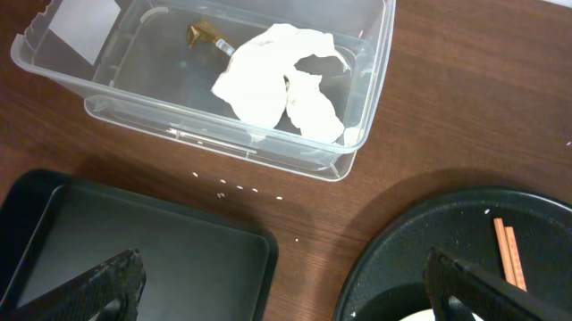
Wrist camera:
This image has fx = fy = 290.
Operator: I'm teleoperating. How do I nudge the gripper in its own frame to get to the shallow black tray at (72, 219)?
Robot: 0.235 metres left, 0.125 metres down, 0.184 metres forward
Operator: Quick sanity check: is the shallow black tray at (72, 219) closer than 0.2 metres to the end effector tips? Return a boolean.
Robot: False
